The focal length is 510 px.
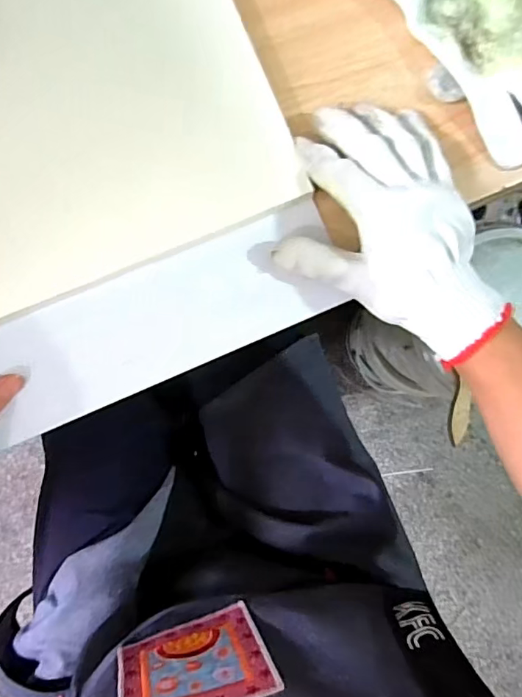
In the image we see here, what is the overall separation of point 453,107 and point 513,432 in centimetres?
22.9

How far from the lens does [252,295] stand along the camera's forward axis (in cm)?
35.3

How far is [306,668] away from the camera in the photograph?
0.26m

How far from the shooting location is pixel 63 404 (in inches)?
13.13

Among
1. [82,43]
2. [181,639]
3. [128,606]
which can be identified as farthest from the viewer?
[128,606]

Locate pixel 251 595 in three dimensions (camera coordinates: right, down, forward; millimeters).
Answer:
(-6, 163, 327)

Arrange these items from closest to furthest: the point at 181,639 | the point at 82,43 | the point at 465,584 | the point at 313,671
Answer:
the point at 313,671 → the point at 181,639 → the point at 82,43 → the point at 465,584

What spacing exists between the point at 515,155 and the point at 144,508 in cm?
40.4

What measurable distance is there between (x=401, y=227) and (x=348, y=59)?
141mm

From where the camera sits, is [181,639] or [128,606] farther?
[128,606]

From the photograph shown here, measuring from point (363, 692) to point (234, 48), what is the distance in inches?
15.30

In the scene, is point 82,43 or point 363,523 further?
point 363,523

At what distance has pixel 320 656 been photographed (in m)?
0.26

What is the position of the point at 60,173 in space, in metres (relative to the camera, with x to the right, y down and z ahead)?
(-0.131, -0.114, 0.345)

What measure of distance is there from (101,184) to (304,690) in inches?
12.77

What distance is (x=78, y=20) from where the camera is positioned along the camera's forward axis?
0.34m

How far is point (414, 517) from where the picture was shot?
1196mm

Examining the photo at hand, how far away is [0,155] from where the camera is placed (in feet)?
1.10

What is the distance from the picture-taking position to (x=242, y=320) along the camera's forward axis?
350 millimetres

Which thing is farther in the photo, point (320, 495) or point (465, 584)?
point (465, 584)

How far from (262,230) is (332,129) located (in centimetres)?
8.0

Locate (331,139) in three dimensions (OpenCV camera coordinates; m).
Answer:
(0.047, -0.138, 0.354)

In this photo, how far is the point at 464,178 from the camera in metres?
0.38
